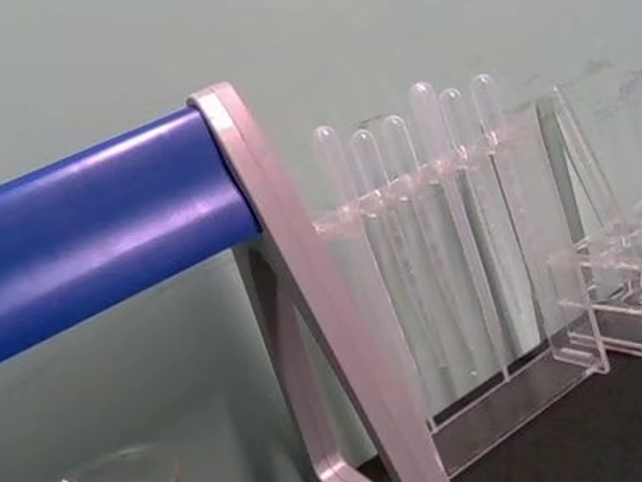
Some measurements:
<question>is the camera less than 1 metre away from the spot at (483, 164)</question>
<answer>yes</answer>
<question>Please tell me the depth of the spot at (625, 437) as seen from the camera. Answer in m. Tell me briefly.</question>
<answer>The spot at (625, 437) appears at a camera distance of 0.430 metres.</answer>
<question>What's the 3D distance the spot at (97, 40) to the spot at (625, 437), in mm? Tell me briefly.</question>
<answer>From the spot at (97, 40) to the spot at (625, 437) it is 447 millimetres.</answer>
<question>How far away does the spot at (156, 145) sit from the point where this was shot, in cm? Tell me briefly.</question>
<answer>The depth of the spot at (156, 145) is 29.2 centimetres.</answer>
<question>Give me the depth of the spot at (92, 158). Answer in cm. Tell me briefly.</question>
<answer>From the lens, the spot at (92, 158) is about 28.1 centimetres away.</answer>
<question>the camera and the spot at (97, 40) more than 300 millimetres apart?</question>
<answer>yes</answer>
